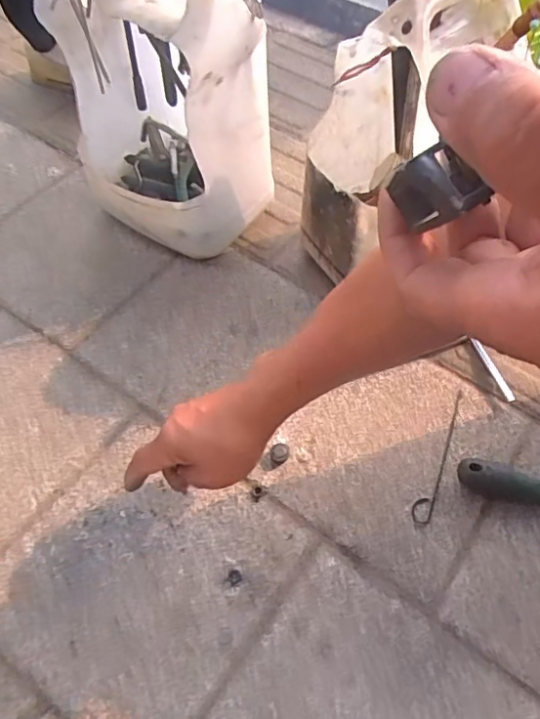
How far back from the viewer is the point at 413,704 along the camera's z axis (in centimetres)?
50.6

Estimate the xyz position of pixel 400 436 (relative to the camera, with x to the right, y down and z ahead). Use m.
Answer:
(0.148, 0.086, 0.634)

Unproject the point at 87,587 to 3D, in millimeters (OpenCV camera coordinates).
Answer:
(-173, 216, 568)

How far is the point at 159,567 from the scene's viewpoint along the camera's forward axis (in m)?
0.573

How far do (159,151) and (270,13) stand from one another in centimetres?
47.8

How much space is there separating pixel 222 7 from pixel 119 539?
0.527m

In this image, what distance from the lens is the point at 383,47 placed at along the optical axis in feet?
1.889

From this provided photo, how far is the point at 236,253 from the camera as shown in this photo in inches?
30.54

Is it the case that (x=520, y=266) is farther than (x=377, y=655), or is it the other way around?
(x=377, y=655)

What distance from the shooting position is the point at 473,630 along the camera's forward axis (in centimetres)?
52.9

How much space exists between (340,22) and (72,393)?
0.879 m

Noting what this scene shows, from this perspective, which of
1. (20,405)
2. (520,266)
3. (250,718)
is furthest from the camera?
(20,405)

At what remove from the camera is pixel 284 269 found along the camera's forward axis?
770 mm

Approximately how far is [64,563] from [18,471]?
11.7cm

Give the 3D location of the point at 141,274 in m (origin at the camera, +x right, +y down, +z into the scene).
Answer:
(-0.172, -0.116, 0.772)

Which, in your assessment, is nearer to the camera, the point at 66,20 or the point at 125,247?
the point at 66,20

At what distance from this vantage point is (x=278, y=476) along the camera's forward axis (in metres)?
0.616

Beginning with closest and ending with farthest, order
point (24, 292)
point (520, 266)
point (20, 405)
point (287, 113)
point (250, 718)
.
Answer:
point (520, 266) → point (250, 718) → point (20, 405) → point (24, 292) → point (287, 113)

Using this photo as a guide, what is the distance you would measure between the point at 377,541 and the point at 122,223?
53.2 centimetres

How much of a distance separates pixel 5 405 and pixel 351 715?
1.585 feet

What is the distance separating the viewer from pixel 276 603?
1.810ft

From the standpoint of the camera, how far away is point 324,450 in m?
0.628

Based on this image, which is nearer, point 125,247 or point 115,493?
point 115,493
